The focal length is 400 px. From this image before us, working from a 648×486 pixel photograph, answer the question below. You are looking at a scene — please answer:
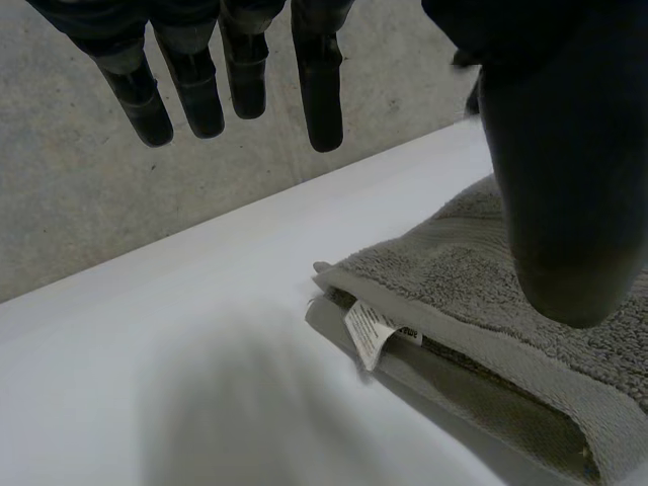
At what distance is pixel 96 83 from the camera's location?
50.2cm

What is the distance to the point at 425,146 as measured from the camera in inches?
27.36

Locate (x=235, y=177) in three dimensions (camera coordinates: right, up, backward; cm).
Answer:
(-13.8, 10.6, -61.4)

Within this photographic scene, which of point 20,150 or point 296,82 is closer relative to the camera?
point 20,150

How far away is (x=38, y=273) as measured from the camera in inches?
20.54

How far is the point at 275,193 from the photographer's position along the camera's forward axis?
0.645m

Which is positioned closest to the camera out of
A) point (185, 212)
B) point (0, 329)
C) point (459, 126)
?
point (0, 329)

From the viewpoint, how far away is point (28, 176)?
1.614 ft

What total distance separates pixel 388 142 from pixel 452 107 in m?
0.165

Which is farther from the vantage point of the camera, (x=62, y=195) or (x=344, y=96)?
(x=344, y=96)

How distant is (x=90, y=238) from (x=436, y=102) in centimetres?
63.6

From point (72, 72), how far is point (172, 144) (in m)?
0.141

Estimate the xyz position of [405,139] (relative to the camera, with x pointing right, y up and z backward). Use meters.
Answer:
(0.151, 0.201, -0.744)

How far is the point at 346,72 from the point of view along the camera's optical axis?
0.657m

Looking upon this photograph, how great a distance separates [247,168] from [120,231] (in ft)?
0.669

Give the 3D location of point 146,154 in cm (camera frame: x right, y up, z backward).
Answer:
(-24.8, 12.8, -54.8)

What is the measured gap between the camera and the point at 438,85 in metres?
0.750

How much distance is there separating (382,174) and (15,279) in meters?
0.524

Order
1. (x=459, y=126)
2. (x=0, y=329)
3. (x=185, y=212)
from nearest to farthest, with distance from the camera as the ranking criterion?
(x=0, y=329) → (x=185, y=212) → (x=459, y=126)

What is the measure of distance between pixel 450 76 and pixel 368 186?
0.348 metres

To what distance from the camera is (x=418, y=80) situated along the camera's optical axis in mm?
727

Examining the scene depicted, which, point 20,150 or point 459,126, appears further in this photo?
point 459,126

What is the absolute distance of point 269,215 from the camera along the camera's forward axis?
565mm
